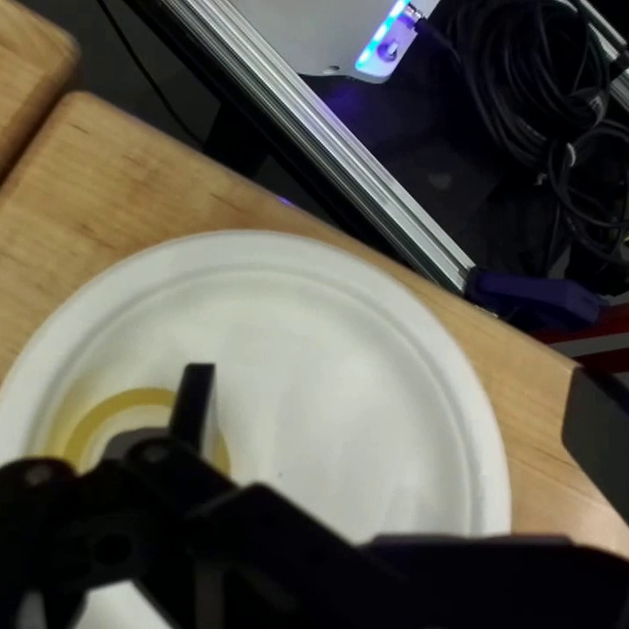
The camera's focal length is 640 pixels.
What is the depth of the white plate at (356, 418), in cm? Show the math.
Real size ~ 14.2 cm
Edge pixels: (19, 357), (489, 405)
Size in the image = sqrt((489 - 19)**2 + (405 - 357)**2) = 472 px
Depth = focal length * real size / size in the image = 640 * 14.2 / 472 = 19.3 cm
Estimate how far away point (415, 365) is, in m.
0.201
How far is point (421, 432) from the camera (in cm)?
20.0
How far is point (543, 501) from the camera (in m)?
0.232
